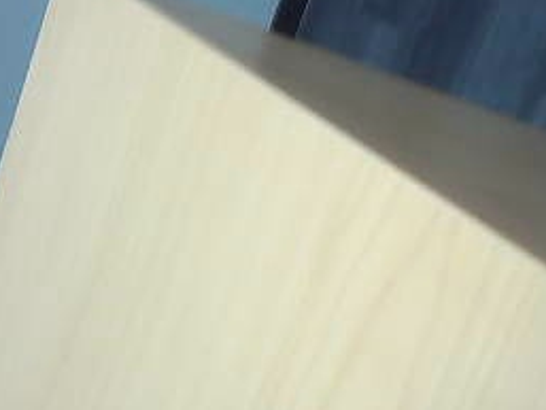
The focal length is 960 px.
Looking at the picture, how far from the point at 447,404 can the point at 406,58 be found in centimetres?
140.2

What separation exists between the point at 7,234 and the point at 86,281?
0.419 ft

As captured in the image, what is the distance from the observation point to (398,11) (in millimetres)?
1636

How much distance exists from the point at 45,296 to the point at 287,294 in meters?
0.22

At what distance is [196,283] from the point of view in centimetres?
35.8

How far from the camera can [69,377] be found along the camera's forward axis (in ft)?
1.45

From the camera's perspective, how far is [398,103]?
475 mm

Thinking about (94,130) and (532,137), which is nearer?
(94,130)

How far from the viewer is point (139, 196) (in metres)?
0.42

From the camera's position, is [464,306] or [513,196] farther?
[513,196]

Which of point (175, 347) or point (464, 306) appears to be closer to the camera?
point (464, 306)

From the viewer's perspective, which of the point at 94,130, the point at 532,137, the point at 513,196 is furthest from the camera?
the point at 532,137

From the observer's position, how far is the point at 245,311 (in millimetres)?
324

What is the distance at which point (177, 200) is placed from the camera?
38.6cm

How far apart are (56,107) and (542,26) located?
3.122 feet

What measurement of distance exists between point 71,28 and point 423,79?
1.07 meters

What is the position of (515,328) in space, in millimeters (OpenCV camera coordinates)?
(56, 28, 217)

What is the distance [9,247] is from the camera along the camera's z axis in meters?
0.55

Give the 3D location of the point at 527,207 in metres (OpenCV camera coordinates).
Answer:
(0.080, 0.000, 0.298)

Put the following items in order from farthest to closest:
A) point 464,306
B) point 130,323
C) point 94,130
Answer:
point 94,130 > point 130,323 > point 464,306

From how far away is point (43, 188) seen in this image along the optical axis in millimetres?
526

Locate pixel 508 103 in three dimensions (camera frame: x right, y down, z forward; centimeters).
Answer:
(33.5, -14.7, 135.7)

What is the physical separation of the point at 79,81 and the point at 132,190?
107 mm
